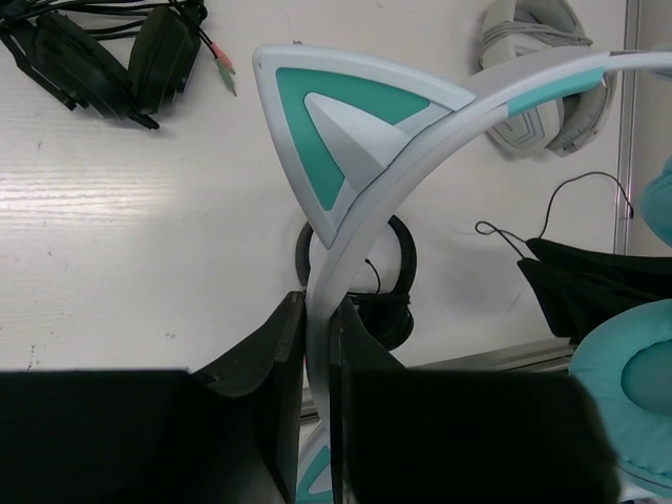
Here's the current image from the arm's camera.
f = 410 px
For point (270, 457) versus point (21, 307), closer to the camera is point (270, 457).
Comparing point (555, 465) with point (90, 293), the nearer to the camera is point (555, 465).
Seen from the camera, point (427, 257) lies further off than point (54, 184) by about 17cm.
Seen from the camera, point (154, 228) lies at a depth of 41cm.
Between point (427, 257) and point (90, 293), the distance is 39cm.
